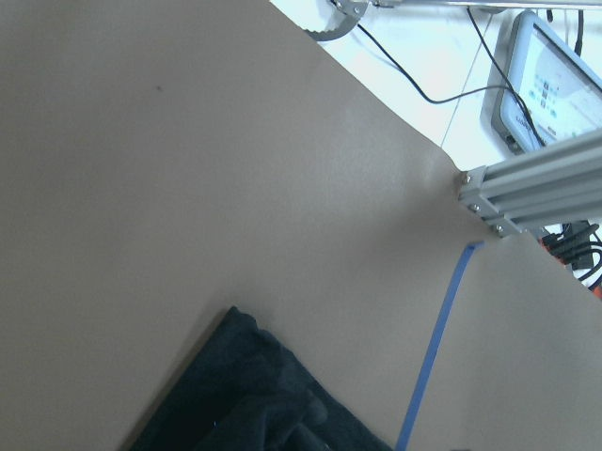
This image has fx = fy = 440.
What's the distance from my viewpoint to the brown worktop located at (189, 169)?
Approximately 28.3 centimeters.
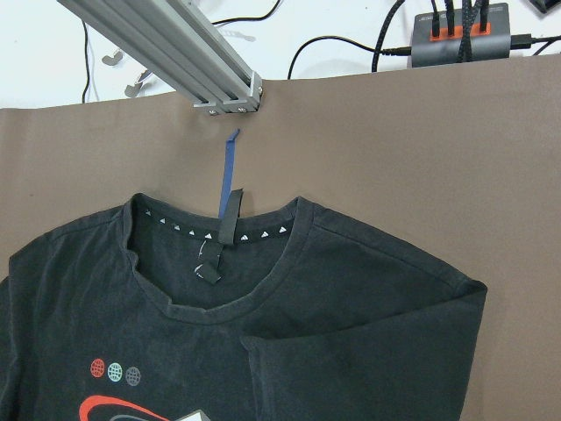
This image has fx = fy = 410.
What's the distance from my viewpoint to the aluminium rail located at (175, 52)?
Approximately 30.7 centimeters.
